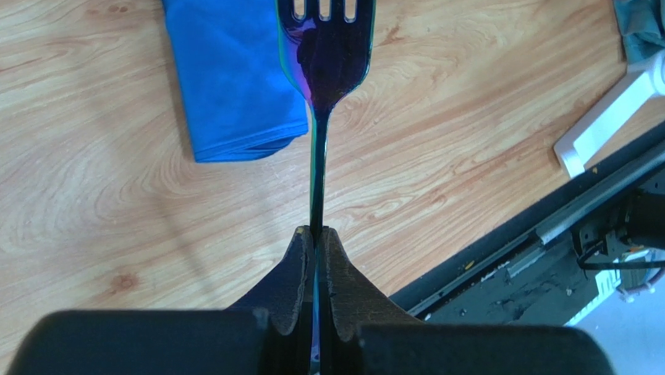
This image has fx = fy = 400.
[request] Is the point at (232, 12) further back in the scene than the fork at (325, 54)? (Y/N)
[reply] Y
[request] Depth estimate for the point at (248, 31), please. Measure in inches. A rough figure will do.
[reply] 10 inches
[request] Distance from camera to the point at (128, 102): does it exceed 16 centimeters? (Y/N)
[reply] Y
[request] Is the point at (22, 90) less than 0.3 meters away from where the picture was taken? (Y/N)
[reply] Y
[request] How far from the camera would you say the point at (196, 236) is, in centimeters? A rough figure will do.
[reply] 27 centimeters
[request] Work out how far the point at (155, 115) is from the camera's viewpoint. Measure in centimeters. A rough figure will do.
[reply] 25 centimeters
